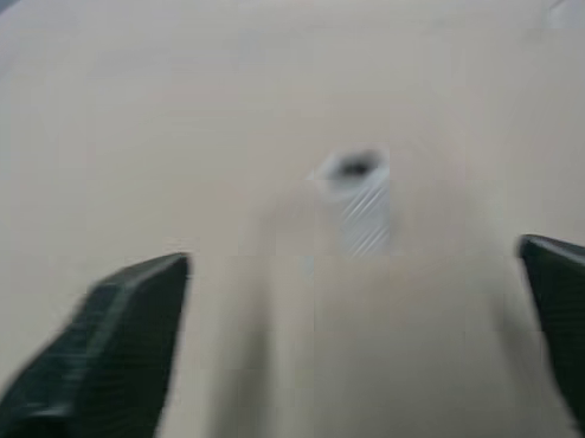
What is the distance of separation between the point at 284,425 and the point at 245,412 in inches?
0.41

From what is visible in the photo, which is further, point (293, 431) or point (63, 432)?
point (293, 431)

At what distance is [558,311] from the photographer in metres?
0.08

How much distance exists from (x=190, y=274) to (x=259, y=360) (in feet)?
0.12

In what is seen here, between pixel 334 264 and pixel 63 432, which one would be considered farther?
pixel 334 264

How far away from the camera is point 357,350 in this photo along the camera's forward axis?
4.75 inches

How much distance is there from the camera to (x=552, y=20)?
0.853 feet

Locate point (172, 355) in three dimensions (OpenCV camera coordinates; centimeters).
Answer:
(-2.3, 2.6, 8.8)

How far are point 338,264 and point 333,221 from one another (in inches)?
0.69

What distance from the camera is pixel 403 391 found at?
105mm

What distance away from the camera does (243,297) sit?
140 millimetres

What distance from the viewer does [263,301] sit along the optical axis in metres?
0.14

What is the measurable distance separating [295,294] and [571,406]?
0.261 feet

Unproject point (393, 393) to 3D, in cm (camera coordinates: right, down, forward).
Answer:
(2.3, 4.1, 10.6)

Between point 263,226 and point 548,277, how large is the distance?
95 millimetres

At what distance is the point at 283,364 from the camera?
0.12m

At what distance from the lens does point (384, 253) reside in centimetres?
14.4

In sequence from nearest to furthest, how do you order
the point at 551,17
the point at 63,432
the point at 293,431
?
the point at 63,432, the point at 293,431, the point at 551,17

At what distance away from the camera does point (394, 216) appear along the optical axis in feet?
0.50

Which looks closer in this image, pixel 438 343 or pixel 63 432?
pixel 63 432

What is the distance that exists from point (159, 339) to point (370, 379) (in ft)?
0.18

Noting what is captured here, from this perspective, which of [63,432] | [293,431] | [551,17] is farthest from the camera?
[551,17]

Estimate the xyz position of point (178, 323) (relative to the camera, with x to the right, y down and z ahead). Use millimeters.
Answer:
(-22, 21, 92)
